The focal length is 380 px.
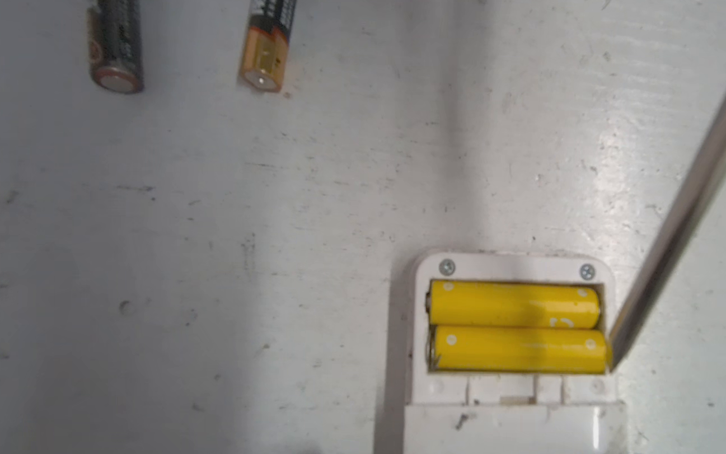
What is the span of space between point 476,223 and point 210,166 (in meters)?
0.075

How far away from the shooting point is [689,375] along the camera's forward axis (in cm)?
8.5

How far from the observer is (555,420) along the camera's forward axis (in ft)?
0.247

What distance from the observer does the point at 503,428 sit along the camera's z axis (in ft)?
0.255

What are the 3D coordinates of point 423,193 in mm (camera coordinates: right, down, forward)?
(18, -8, 108)

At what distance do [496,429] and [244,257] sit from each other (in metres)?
0.078

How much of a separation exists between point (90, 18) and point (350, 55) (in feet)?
0.207

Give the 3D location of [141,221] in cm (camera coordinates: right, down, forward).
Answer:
(-5.5, 0.0, 12.1)

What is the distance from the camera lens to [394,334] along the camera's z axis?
0.337 ft

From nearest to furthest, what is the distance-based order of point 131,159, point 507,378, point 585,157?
1. point 507,378
2. point 585,157
3. point 131,159

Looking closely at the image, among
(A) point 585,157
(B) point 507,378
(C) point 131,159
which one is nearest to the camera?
(B) point 507,378

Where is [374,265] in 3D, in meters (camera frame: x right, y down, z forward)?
(0.004, 0.010, 0.107)

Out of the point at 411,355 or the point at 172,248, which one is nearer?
the point at 411,355

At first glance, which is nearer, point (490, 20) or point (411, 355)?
point (411, 355)

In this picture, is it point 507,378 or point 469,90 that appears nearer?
point 507,378

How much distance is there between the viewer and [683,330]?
3.43 inches

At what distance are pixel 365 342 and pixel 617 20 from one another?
0.397 ft

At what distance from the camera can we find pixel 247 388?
0.352ft

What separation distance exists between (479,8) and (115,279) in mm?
124

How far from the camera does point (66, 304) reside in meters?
0.120

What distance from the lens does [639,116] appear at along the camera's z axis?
10.1 centimetres

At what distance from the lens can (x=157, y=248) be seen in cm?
11.8
